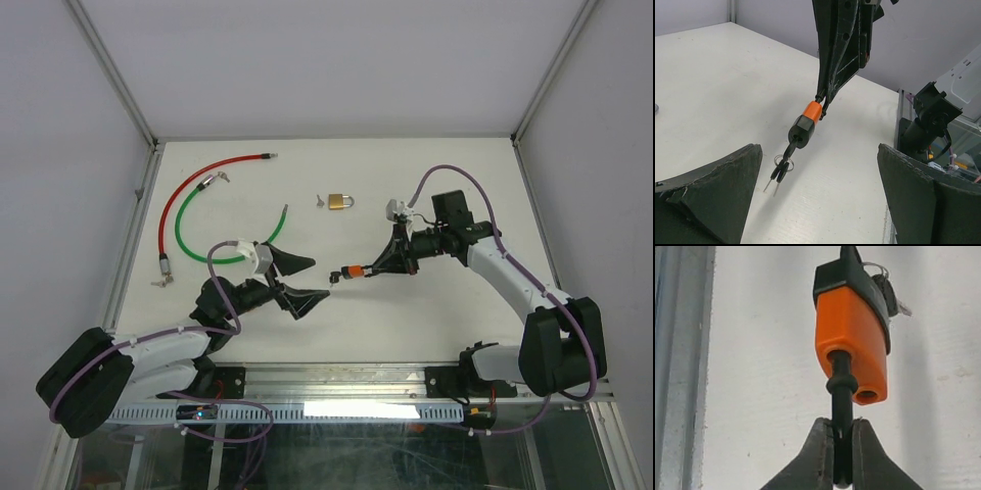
> distance camera the surface at [720, 358]
The distance from the camera to the surface at [720, 358] is 371 mm.
> From the camera's point of view, is the orange tag @ [853, 334] more than 77 mm away? (yes/no)
Yes.
> what is distance of the surface at [665, 415] to the camera
From the lens, the surface at [665, 415] is about 376 mm away.
> How far back from the surface at [906, 343] is the surface at [729, 361] along the optical axis?
Depth-wise, the surface at [729, 361] exceeds the surface at [906, 343] by 52 mm.
> What's the camera depth reading for the surface at [885, 266]?
The surface at [885, 266] is at a depth of 343 mm.
> Which of the surface at [684, 301] and the surface at [763, 428] is at the front, depth-wise?
Of the surface at [684, 301] and the surface at [763, 428], the shallower in depth is the surface at [763, 428].
> What is the distance between the orange tag @ [853, 334] and the surface at [684, 301], measured point to point?
The actual distance between the orange tag @ [853, 334] and the surface at [684, 301] is close to 300 mm.
